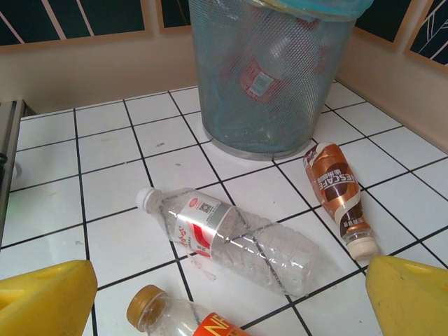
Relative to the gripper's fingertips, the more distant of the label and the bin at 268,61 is the bin.
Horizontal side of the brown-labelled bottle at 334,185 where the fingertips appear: left
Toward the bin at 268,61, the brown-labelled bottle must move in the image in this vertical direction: up.
